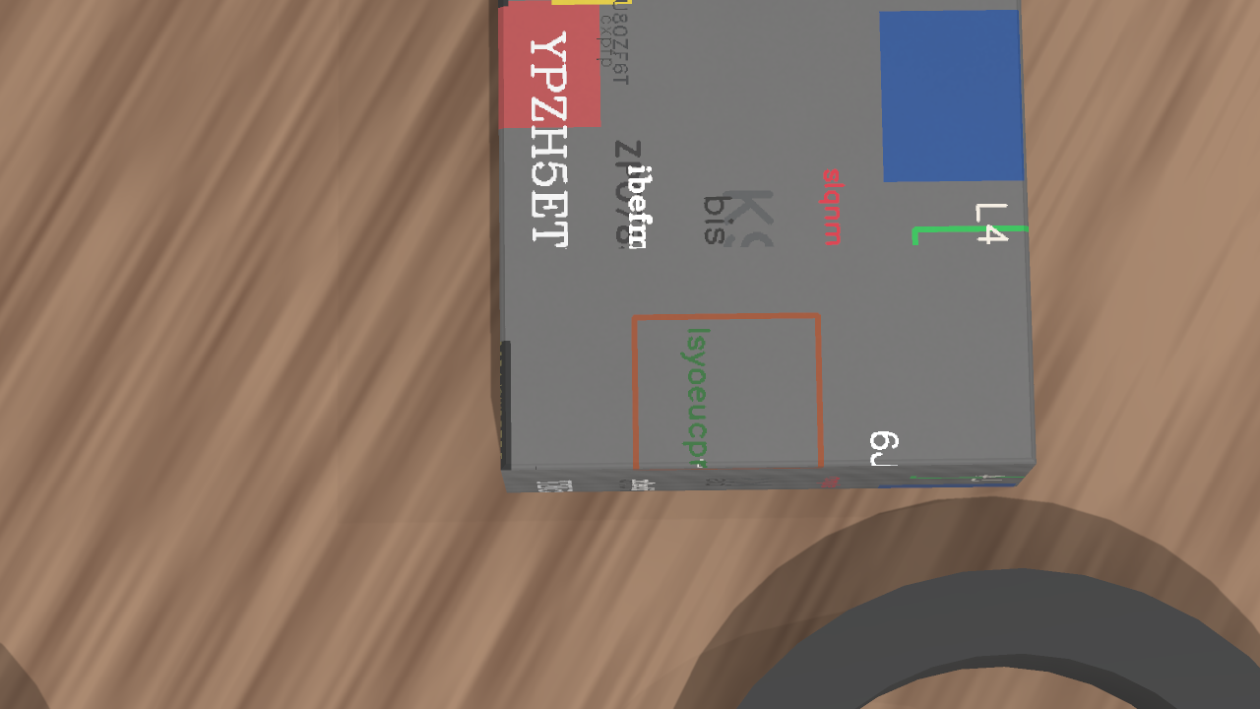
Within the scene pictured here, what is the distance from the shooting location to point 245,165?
0.516m

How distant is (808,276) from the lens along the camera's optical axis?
486 mm

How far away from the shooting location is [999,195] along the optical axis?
19.21 inches

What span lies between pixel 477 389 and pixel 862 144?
0.071m

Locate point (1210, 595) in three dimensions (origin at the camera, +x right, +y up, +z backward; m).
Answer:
(0.088, -0.036, -0.505)

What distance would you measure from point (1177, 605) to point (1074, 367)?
0.129ft

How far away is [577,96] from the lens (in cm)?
49.0

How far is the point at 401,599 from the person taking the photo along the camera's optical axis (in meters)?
0.504

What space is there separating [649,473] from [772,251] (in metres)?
0.037

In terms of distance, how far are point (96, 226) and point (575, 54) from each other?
0.081m

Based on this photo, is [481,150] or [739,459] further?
[481,150]

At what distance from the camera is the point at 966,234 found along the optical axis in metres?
0.487

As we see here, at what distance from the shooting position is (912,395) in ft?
1.584

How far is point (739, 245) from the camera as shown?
0.487 metres

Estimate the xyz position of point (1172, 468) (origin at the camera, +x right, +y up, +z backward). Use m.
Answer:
(0.082, -0.017, -0.508)

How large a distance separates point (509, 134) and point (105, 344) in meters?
0.073

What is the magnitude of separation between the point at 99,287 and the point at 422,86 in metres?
0.058

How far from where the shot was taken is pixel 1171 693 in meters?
0.478

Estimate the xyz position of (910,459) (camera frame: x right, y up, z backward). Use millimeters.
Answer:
(40, -15, -481)

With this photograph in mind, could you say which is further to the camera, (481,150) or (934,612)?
(481,150)
